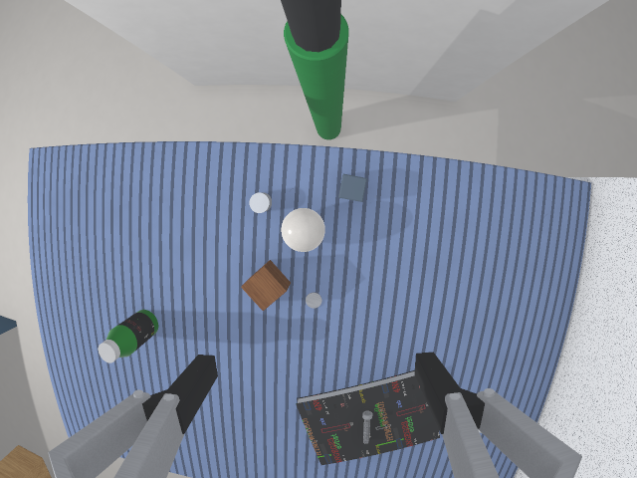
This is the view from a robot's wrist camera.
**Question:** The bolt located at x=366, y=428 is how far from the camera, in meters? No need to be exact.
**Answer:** Somewhere near 0.50 meters.

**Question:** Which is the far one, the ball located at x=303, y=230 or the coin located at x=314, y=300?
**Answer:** The coin sits farther back.

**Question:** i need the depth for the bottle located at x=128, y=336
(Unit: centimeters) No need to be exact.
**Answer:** Estimated at 44 centimeters.

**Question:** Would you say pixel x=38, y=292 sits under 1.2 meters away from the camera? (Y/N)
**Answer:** Y

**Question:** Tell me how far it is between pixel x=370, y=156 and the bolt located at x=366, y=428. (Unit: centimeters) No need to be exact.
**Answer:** roughly 41 centimeters

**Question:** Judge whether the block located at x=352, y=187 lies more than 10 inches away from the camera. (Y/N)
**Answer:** Y

